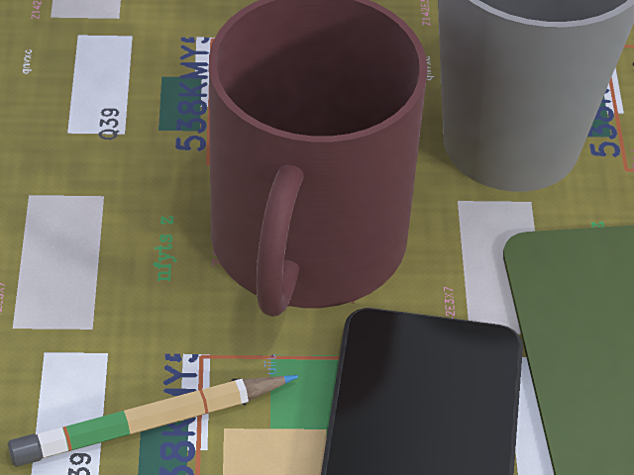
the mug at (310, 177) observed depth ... 66 cm.
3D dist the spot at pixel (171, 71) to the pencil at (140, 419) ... 20 cm.
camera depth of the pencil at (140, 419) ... 67 cm.
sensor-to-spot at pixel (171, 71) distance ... 81 cm.
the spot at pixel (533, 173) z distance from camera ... 76 cm.
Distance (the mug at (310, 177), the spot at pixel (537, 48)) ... 11 cm.
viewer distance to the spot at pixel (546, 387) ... 69 cm.
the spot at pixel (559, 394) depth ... 69 cm.
